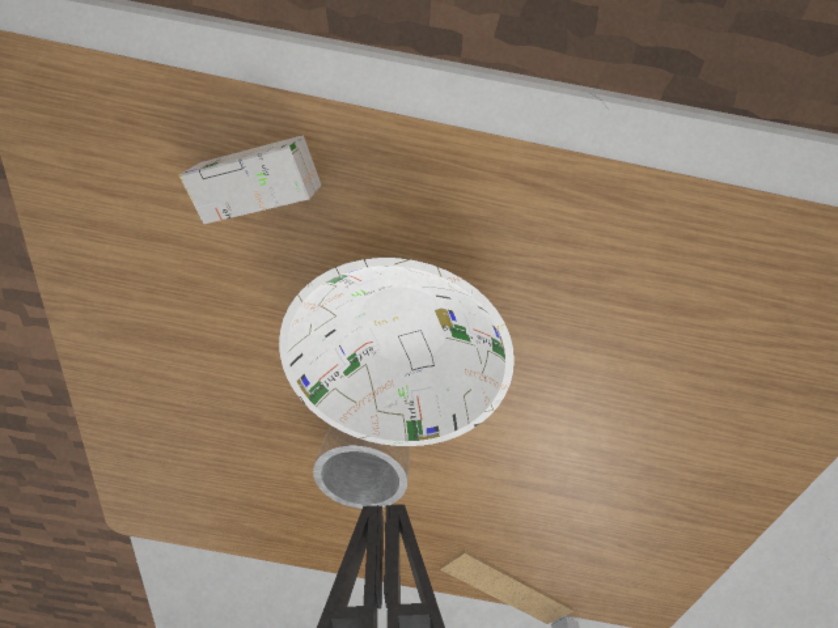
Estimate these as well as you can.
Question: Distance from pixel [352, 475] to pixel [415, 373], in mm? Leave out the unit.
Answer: 100

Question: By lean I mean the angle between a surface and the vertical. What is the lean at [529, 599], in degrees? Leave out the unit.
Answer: 90

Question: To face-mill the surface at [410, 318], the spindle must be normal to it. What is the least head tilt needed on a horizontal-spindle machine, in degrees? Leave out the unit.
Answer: 90

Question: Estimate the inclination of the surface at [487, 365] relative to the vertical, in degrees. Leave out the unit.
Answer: 38

